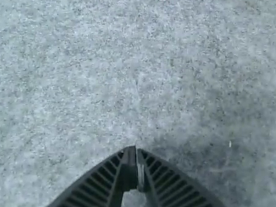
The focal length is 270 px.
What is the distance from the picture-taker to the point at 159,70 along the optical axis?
0.619 ft

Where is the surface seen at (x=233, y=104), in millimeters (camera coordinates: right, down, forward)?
(62, 1, 175)

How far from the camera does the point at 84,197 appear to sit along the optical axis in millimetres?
97

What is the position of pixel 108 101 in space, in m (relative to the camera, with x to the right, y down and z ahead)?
(-0.019, -0.001, 0.181)

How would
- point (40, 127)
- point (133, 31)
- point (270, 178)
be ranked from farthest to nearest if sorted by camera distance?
point (133, 31), point (40, 127), point (270, 178)

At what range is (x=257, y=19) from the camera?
0.668 ft

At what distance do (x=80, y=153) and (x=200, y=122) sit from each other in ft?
0.250

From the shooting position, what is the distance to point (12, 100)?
0.186m

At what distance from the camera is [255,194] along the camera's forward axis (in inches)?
5.97

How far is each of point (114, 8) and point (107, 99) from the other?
0.078 m

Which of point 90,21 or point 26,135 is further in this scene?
point 90,21

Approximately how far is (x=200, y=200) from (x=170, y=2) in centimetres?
16.7

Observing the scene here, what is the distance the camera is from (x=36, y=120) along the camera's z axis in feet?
0.586

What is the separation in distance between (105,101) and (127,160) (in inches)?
2.71

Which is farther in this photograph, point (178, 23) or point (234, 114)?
point (178, 23)

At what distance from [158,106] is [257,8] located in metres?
0.112

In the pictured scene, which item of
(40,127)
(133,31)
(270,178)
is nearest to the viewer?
(270,178)

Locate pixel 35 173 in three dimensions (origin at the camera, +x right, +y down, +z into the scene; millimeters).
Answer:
(-60, 41, 164)

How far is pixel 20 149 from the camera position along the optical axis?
17.1 centimetres

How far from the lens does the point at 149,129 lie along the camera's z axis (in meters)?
0.171

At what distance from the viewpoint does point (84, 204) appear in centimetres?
9.3

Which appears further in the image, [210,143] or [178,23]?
[178,23]

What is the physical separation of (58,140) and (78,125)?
0.57 inches
